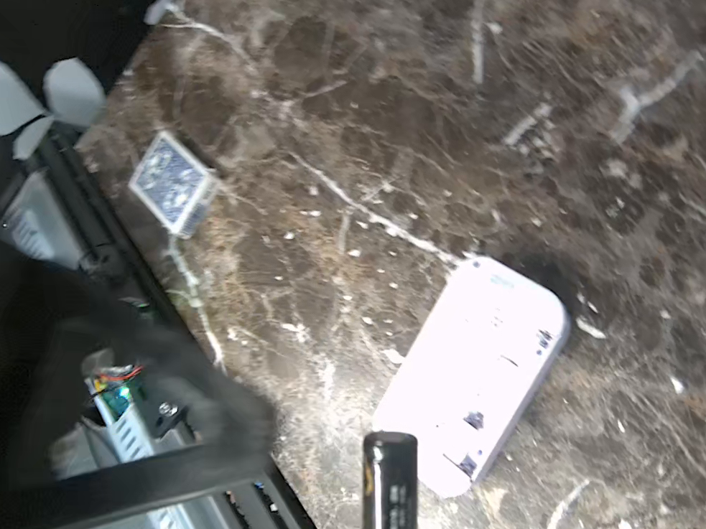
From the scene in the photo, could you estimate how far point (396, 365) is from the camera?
0.366m

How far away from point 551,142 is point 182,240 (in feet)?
1.160

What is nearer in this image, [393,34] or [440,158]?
[440,158]

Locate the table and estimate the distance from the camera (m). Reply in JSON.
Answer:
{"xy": [669, 133], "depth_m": 0.312}

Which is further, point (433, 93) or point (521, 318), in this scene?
point (433, 93)

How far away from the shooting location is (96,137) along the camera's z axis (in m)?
0.601

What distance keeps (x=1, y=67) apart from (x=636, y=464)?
71.9cm

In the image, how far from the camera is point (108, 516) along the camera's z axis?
10.2 cm

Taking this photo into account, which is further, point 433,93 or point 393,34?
point 393,34

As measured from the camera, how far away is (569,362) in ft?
1.017

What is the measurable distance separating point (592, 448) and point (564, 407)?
0.094 feet

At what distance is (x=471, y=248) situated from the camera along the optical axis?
359 millimetres

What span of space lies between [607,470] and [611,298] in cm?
10.3

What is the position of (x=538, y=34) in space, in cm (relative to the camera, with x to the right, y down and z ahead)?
(14.0, -15.9, 37.0)

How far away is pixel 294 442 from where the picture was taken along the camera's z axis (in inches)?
15.50

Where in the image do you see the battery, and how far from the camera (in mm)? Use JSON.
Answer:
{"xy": [388, 512], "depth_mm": 81}

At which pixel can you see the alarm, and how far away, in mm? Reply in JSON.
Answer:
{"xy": [475, 370], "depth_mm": 293}

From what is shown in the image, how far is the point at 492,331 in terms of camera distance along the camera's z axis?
0.293 metres

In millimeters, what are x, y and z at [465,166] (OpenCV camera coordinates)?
(88, -69, 375)

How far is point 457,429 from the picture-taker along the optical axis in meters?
0.290
